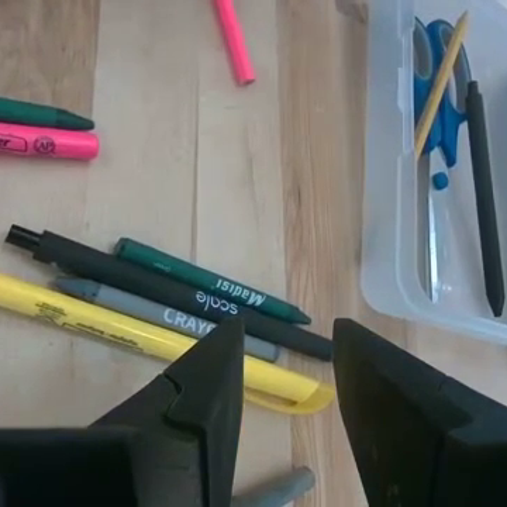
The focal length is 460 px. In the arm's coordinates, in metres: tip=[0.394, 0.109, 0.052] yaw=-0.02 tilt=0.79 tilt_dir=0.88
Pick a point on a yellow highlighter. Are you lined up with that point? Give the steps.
Yellow highlighter: pixel (280, 389)
Spot straight below the gripper: (174, 345)
Error right in the image ≈ 0.041 m
Error up in the image ≈ -0.016 m
Image right, in the arm's axes = (cos(yaw), sin(yaw)) = (cos(-0.02), sin(-0.02)) = (1.000, -0.020)
Image up, in the arm's axes = (-sin(yaw), cos(yaw)) = (0.020, 1.000)
Move = error right × image right + error up × image up = 0.041 × (1.000, -0.020) + (-0.016) × (0.020, 1.000) = (0.041, -0.017) m
Target = tip + move = (0.394, 0.109) + (0.041, -0.017) = (0.435, 0.092) m
Length of the move = √(0.041² + (-0.017)²) = 0.044 m
Lined up (within 0.02 m)? 0.044 ≥ 0.02, so no
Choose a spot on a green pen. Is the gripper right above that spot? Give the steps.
Green pen: pixel (130, 251)
Spot straight below the gripper: (174, 345)
Error right in the image ≈ -0.021 m
Error up in the image ≈ 0.031 m
Image right, in the arm's axes = (cos(yaw), sin(yaw)) = (cos(-0.02), sin(-0.02)) = (1.000, -0.020)
Image up, in the arm's axes = (-sin(yaw), cos(yaw)) = (0.020, 1.000)
Move = error right × image right + error up × image up = -0.021 × (1.000, -0.020) + 0.031 × (0.020, 1.000) = (-0.020, 0.031) m
Target = tip + move = (0.394, 0.109) + (-0.020, 0.031) = (0.374, 0.140) m
Length of the move = √((-0.020)² + 0.031²) = 0.037 m
Lined up (within 0.02 m)? 0.037 ≥ 0.02, so no
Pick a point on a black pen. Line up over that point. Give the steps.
Black pen: pixel (78, 259)
Spot straight below the gripper: (174, 345)
Error right in the image ≈ -0.038 m
Error up in the image ≈ 0.025 m
Image right, in the arm's axes = (cos(yaw), sin(yaw)) = (cos(-0.02), sin(-0.02)) = (1.000, -0.020)
Image up, in the arm's axes = (-sin(yaw), cos(yaw)) = (0.020, 1.000)
Move = error right × image right + error up × image up = -0.038 × (1.000, -0.020) + 0.025 × (0.020, 1.000) = (-0.037, 0.026) m
Target = tip + move = (0.394, 0.109) + (-0.037, 0.026) = (0.357, 0.135) m
Length of the move = √((-0.037)² + 0.026²) = 0.045 m
Lined up already (within 0.02 m)? 0.045 ≥ 0.02, so no
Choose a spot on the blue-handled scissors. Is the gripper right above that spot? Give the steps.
Blue-handled scissors: pixel (434, 34)
Spot straight below the gripper: (174, 345)
Error right in the image ≈ 0.162 m
Error up in the image ≈ 0.195 m
Image right, in the arm's axes = (cos(yaw), sin(yaw)) = (cos(-0.02), sin(-0.02)) = (1.000, -0.020)
Image up, in the arm's axes = (-sin(yaw), cos(yaw)) = (0.020, 1.000)
Move = error right × image right + error up × image up = 0.162 × (1.000, -0.020) + 0.195 × (0.020, 1.000) = (0.166, 0.192) m
Target = tip + move = (0.394, 0.109) + (0.166, 0.192) = (0.560, 0.301) m
Length of the move = √(0.166² + 0.192²) = 0.254 m
Lined up (within 0.02 m)? 0.254 ≥ 0.02, so no
